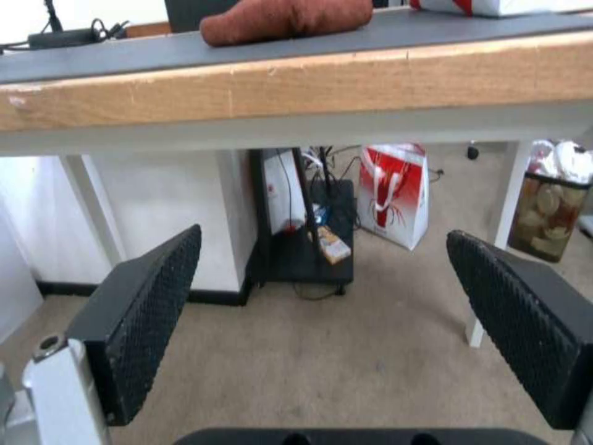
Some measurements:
Question: depth of the point at column 233, row 314
Report lengths in millimetres. Number only.
Answer: 1163

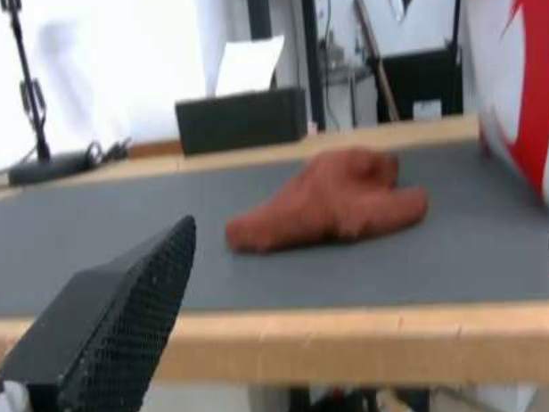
Question: depth of the point at column 169, row 77
Report lengths in millimetres. Number only.
Answer: 978

